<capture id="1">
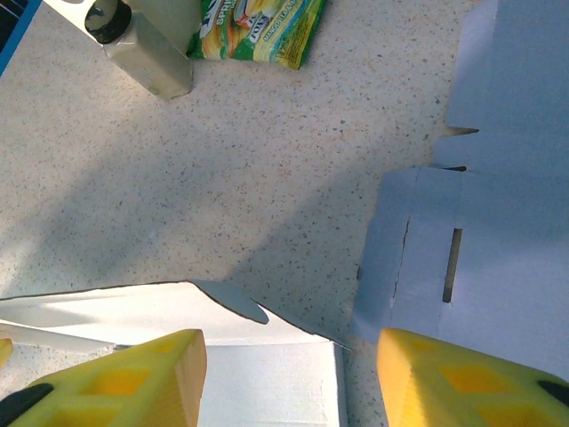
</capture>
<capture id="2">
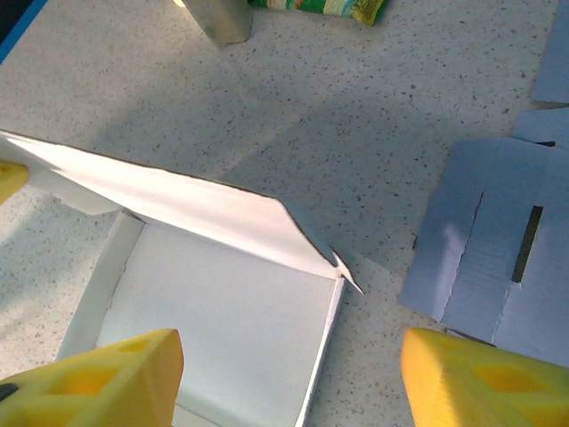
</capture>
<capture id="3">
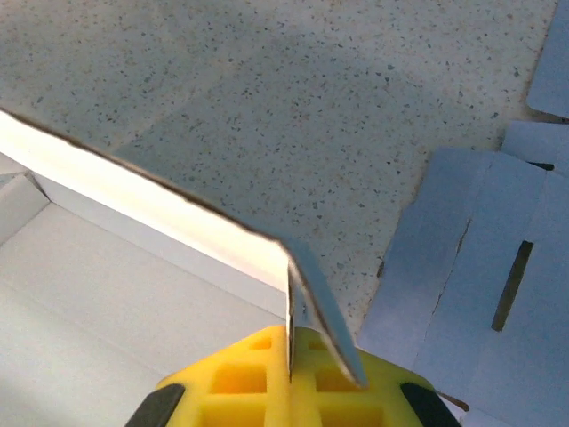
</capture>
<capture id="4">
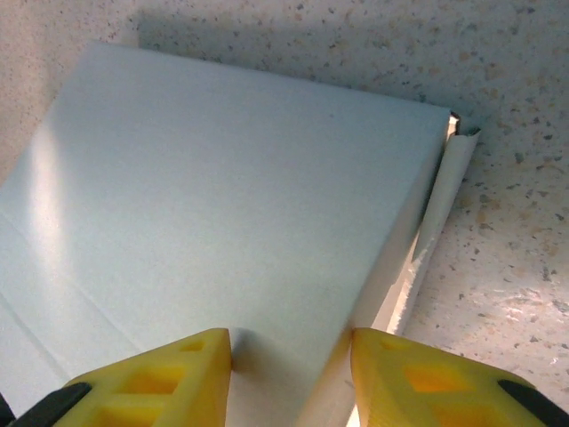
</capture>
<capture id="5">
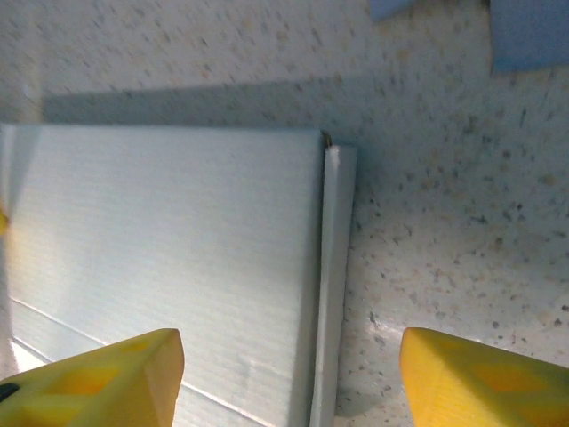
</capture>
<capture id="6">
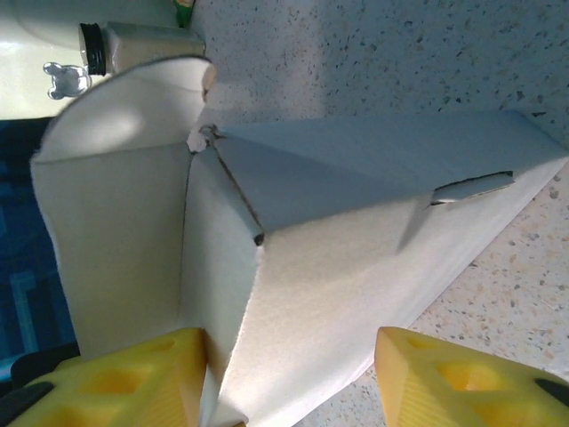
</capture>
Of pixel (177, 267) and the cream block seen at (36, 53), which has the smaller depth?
pixel (177, 267)
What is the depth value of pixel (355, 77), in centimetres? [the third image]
23.1 cm
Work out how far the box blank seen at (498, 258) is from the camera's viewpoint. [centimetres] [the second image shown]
21.4 cm
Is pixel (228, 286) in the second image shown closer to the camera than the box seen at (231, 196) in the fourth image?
no
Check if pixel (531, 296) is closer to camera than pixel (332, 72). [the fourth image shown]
yes
